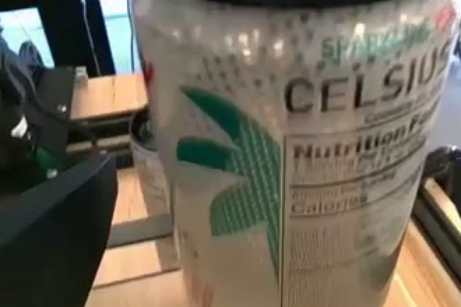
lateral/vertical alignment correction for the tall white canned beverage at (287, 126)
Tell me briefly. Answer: You'd go 0 in to the left and 1 in up.
